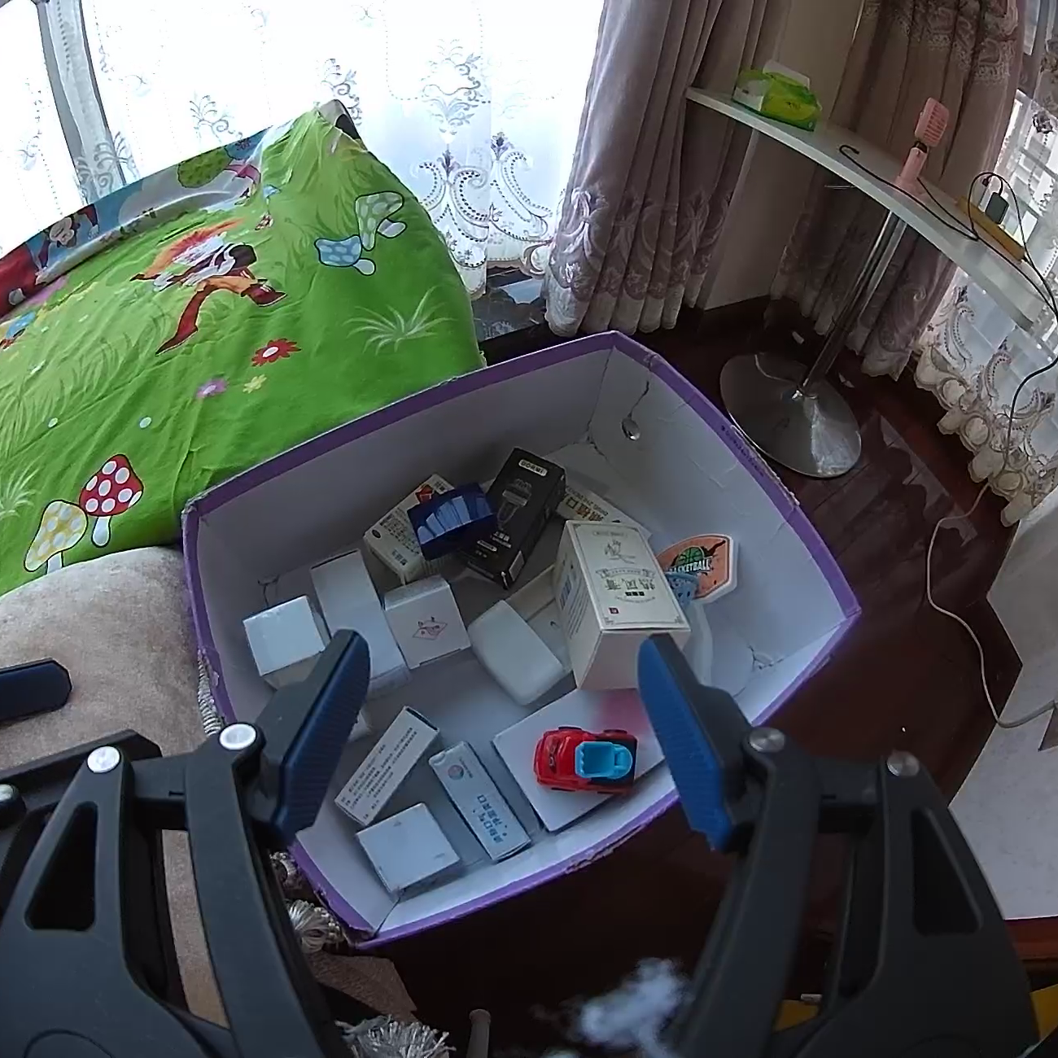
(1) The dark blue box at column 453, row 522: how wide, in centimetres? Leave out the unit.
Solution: 5
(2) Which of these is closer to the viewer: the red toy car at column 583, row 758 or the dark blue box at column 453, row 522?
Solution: red toy car
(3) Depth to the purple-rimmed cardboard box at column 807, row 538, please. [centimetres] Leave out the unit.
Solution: 25
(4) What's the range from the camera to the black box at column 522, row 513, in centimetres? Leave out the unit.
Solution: 32
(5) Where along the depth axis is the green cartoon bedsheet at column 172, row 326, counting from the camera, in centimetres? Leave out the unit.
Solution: 34
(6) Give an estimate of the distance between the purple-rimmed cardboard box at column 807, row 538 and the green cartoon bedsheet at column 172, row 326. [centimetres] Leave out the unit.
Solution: 50
